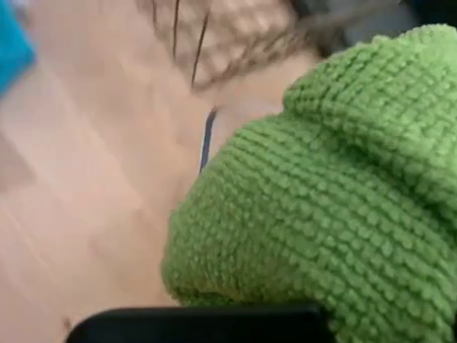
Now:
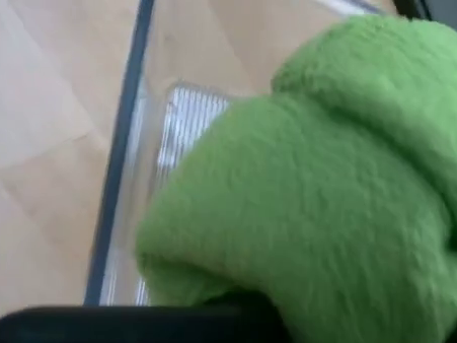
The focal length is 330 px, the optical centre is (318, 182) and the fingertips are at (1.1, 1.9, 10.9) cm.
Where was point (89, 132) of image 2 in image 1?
[142, 207]
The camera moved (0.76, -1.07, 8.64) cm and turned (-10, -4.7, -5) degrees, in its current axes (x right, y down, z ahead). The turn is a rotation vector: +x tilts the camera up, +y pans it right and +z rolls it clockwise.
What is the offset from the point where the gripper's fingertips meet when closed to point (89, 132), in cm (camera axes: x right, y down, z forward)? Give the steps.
In image 1: (142, 207)
Lens distortion: small
Without the rotation = (142, 207) rotated by (10, 4.7, 5) degrees = (176, 136)
Disparity in x = 176 - 89 = 87 px
Pixels from centre = 176 - 318 = -142 px
Depth = (focal length × move right - pixels from centre × move ahead) / disparity = (330 × 0.76 - (-142) × 8.64) / 87 = (250.8 - (-1226.88)) / 87 = 1477.68 / 87 = 17.0 cm
Right of the camera = (x - centre x) × depth / focal length = (89 - 318) × 17.0 / 330 = -11.8 cm
Down from the camera = (y - centre y) × depth / focal length = (132 - 182) × 17.0 / 330 = -2.6 cm
Offset = (right, down, depth) - fingertips = (-11.8, -2.6, 17.0) - (1.1, 1.9, 10.9) = (-12.9, -4.5, 6.1) cm
If I closed now, would that point be between the fingertips? no
